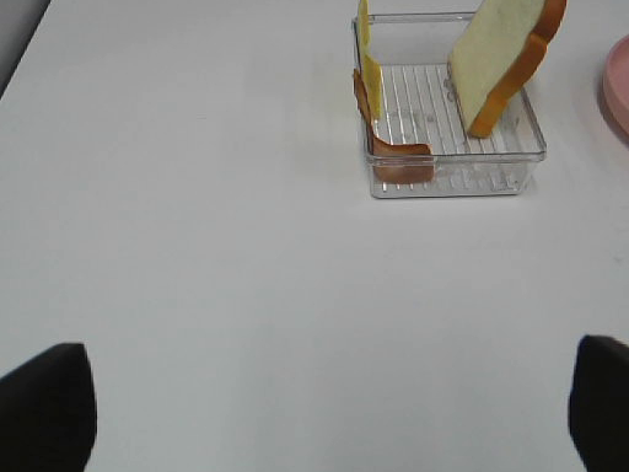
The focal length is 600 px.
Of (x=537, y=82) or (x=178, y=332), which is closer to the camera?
(x=178, y=332)

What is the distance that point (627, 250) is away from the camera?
1.461ft

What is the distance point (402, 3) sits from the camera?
0.660 metres

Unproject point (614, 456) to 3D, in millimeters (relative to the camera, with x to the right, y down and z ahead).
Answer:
(52, 38, 106)

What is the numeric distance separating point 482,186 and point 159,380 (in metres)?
0.279

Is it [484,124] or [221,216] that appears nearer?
[221,216]

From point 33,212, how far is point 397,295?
0.284m

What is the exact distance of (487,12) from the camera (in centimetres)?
52.0

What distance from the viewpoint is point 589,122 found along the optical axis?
536mm

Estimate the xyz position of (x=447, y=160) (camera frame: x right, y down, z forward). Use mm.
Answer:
(100, -57, 449)

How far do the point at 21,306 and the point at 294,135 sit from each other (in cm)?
24.9

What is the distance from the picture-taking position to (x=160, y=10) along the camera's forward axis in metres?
0.651

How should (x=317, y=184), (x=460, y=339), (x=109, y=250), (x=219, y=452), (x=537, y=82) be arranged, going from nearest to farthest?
1. (x=219, y=452)
2. (x=460, y=339)
3. (x=109, y=250)
4. (x=317, y=184)
5. (x=537, y=82)

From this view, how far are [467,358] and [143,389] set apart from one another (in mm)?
205

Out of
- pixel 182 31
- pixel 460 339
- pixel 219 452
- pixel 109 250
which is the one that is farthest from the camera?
pixel 182 31

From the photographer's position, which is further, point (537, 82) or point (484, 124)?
point (537, 82)

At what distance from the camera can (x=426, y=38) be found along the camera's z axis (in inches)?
22.72

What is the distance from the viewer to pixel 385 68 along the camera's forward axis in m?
0.587

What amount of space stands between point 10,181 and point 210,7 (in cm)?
28.8

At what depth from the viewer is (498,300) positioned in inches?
16.49

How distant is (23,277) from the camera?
43.5 centimetres

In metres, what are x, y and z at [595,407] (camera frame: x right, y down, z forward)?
(0.051, 0.031, 0.111)

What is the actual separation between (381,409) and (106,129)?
1.113 ft
